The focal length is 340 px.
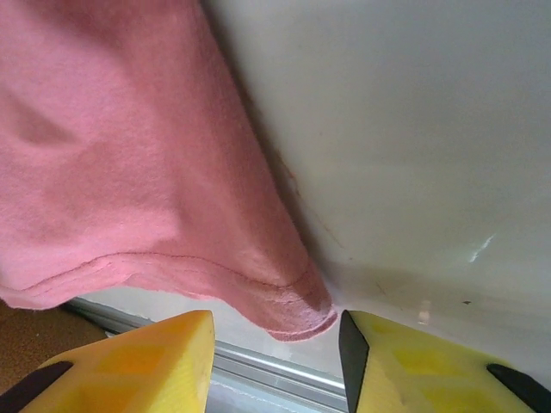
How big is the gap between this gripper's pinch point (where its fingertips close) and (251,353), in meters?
0.098

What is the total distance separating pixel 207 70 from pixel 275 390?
209mm

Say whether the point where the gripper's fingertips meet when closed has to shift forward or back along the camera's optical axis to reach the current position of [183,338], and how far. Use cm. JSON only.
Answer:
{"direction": "back", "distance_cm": 2.0}

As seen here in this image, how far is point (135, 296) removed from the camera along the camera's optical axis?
18.6 cm

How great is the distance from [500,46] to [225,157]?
0.048m

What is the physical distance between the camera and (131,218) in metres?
0.098

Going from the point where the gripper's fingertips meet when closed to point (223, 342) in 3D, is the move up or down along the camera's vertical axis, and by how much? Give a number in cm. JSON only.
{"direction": "down", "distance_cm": 4.2}

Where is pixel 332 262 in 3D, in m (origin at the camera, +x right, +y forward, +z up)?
(0.016, 0.092, -0.015)

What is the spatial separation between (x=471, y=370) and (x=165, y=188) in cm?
7.7

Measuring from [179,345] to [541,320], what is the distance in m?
0.081

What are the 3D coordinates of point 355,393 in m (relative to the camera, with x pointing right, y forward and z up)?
(0.019, 0.078, -0.044)

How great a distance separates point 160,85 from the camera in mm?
65

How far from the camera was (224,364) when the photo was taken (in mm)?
216

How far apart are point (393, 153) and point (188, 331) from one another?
0.190ft

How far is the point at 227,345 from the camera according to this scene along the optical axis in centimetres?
18.6

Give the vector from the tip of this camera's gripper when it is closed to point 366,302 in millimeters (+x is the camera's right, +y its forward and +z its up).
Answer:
(26, 5, 5)

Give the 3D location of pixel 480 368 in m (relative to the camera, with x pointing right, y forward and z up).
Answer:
(0.038, 0.061, -0.030)

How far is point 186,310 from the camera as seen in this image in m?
0.170

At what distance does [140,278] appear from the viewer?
0.134 metres

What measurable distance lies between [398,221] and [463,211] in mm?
13

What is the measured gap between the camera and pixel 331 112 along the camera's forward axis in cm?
6.0

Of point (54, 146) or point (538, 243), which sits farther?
point (54, 146)

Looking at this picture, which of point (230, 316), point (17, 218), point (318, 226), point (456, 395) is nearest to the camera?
point (456, 395)

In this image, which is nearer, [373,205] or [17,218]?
[373,205]

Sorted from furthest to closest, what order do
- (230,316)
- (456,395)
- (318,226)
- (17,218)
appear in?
(230,316) → (17,218) → (318,226) → (456,395)

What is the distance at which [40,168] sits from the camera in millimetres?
92
